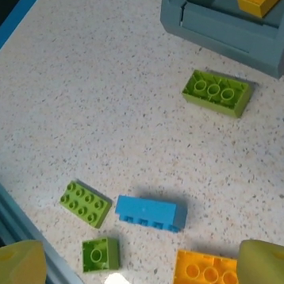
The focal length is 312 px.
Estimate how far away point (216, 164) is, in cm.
31.3
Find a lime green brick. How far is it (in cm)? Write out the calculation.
Location: (216, 93)
Opposite edges: (187, 82), (248, 101)
Span in pixels = sqrt((248 - 187)^2 + (101 - 82)^2) = 64 px
Actual span ≈ 6.9 cm
Depth = focal length * actual span / span in pixels = 312 * 6.9 / 64 = 33.6 cm
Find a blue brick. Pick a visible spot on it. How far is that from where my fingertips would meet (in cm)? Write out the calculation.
Where the fingertips would meet: pixel (140, 255), depth ≈ 9.3 cm
Blue brick: pixel (152, 212), depth ≈ 29.1 cm
Ahead = object depth - fingertip depth = 29.1 - 9.3 = 19.8 cm
Right of the fingertips ≈ 1.4 cm
Down from the fingertips ≈ 3.3 cm
Straight-line distance = sqrt(ahead^2 + right^2 + down^2) = sqrt(19.8^2 + 1.4^2 + 3.3^2) = 20.1 cm
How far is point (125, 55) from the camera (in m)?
0.432
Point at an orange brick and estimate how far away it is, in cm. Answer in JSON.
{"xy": [206, 274], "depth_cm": 26.1}
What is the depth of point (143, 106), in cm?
38.4
